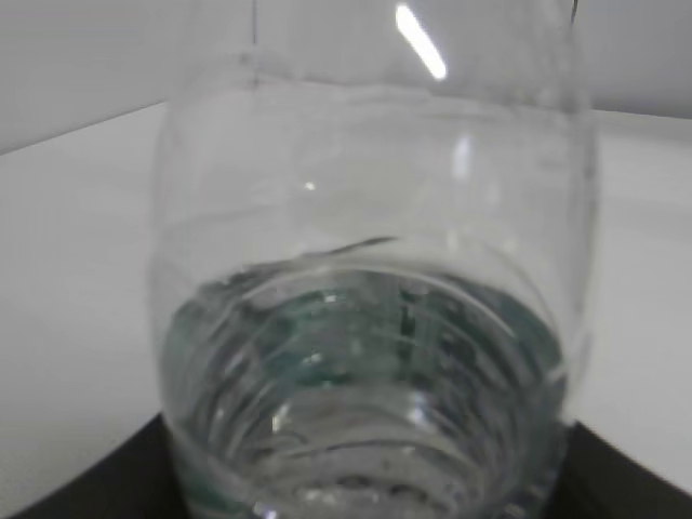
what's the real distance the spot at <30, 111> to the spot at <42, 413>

0.318 m

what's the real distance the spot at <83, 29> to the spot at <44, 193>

0.177 m

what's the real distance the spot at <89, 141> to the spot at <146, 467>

0.415 m

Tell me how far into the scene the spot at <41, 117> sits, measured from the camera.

0.429 m

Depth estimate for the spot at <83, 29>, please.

0.446 m

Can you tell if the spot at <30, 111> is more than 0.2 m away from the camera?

yes

